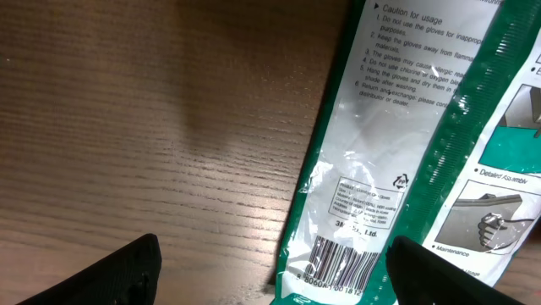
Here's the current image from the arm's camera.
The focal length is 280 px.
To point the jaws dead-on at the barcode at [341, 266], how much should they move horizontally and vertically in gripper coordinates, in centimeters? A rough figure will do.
Right: 4cm, down: 5cm.
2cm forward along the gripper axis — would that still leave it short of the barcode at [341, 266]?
Yes.
